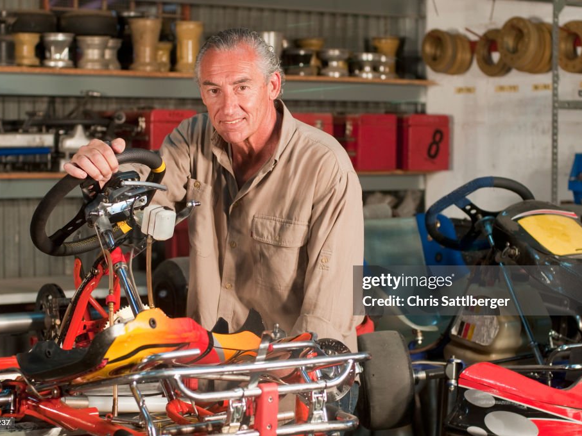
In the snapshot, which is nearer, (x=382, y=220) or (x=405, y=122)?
(x=382, y=220)

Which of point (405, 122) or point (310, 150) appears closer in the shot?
point (310, 150)

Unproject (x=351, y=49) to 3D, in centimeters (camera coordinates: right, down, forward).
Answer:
(40, -111, 581)

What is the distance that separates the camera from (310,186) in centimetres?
217

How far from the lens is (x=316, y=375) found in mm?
1648

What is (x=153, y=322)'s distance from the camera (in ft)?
4.94

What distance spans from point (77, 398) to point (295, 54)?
3.38 meters

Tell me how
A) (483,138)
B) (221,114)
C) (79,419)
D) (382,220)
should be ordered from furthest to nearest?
1. (483,138)
2. (382,220)
3. (221,114)
4. (79,419)

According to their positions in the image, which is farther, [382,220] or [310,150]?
[382,220]

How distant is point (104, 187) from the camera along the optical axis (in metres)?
1.83

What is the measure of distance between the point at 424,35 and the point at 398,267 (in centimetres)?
262

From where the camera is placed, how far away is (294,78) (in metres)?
5.21

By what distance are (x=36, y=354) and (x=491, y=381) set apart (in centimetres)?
113

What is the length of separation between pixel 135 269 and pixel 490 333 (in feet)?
7.54

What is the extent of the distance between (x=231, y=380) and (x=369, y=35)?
4.55m

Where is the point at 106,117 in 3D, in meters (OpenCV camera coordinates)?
(-0.97, -0.53, 4.61)

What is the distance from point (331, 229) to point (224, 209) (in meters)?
0.34

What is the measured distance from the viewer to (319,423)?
5.01ft

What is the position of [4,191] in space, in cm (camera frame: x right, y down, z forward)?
(-147, -14, 453)

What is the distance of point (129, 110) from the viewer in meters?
4.84

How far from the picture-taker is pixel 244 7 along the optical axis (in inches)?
213

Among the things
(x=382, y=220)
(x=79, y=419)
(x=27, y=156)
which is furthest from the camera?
(x=27, y=156)

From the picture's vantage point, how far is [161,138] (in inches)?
181
